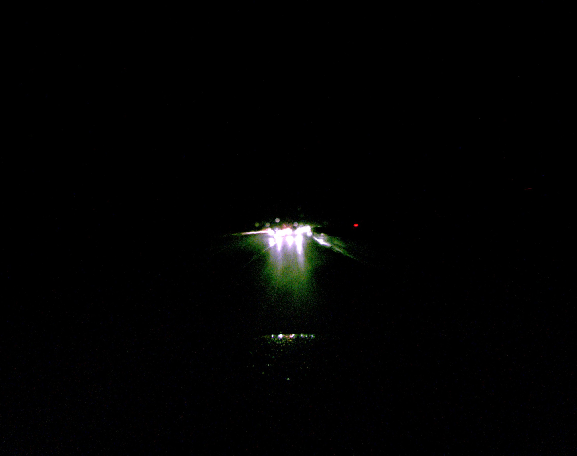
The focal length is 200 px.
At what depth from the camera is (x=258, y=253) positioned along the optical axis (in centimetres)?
1341

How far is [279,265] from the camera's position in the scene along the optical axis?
358 inches

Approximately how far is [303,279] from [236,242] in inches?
981

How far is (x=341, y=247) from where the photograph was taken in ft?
43.0

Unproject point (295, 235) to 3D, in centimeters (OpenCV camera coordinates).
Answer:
(129, 102, 4356)

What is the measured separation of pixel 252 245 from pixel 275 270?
12644 mm

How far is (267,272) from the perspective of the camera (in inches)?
306

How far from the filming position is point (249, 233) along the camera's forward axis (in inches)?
2134

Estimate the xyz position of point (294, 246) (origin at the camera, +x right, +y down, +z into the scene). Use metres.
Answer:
(0.44, 1.42, 17.58)

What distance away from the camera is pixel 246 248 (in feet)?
57.1

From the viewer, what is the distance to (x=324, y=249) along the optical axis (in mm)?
14965

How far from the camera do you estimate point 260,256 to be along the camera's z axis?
39.9 ft

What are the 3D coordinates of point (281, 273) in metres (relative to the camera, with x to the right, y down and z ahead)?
(-0.30, 1.59, 7.51)

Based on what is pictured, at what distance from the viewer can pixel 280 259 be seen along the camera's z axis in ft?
36.2
